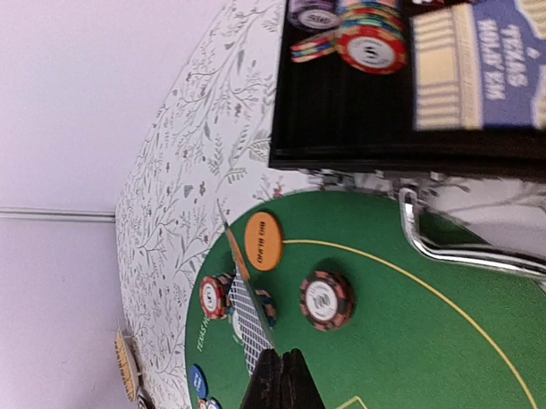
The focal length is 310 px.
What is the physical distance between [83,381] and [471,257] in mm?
950

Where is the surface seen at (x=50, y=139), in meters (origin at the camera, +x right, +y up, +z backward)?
(-0.463, 0.135, -0.508)

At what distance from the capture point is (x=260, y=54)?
0.278 meters

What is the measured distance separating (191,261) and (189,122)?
19.0 cm

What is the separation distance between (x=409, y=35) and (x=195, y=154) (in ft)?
0.997

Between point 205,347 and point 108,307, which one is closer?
point 205,347

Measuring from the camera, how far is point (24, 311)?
0.624 m

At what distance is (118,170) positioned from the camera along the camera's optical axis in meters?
0.685

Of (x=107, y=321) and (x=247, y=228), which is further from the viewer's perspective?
(x=107, y=321)

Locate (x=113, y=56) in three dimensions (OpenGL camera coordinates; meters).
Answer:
(-0.246, 0.228, -0.389)

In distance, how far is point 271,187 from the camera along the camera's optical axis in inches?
9.99

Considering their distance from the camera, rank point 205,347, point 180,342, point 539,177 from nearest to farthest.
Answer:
point 539,177 → point 205,347 → point 180,342

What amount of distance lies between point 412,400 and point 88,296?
901 millimetres

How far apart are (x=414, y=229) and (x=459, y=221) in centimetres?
2.5

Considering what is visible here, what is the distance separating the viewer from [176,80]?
0.473 meters

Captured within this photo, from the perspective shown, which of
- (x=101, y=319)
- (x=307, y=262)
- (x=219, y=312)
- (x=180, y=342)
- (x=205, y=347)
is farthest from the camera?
(x=101, y=319)

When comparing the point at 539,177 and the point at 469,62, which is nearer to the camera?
the point at 539,177

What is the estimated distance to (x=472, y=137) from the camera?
10.7cm

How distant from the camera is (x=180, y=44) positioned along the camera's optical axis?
1.330 feet

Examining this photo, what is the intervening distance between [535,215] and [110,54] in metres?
0.519

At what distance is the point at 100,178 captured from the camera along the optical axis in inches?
27.31

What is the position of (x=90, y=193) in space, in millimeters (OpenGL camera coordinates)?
(-508, 32, -747)

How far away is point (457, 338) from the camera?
0.412ft
